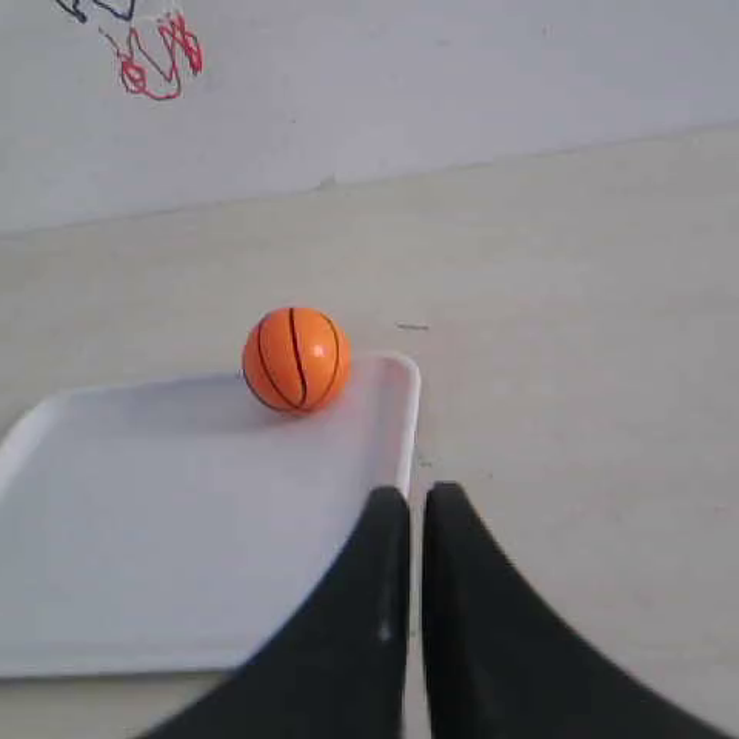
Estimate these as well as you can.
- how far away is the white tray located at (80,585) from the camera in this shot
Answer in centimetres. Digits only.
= 36.5
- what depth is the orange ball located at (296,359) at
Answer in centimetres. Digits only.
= 39.6
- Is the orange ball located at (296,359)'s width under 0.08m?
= Yes
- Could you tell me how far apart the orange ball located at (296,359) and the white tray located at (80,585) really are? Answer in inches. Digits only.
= 5.8
